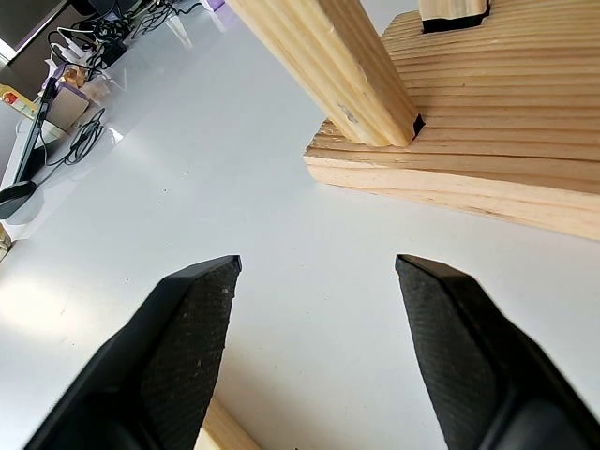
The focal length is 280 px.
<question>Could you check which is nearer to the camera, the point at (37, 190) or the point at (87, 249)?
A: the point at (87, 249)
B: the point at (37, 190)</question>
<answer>A</answer>
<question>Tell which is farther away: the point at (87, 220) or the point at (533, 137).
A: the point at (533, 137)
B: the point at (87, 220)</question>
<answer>B</answer>
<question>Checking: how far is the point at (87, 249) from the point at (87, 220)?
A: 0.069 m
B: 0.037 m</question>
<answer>A</answer>
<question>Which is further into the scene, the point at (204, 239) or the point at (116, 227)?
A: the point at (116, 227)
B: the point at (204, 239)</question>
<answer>A</answer>
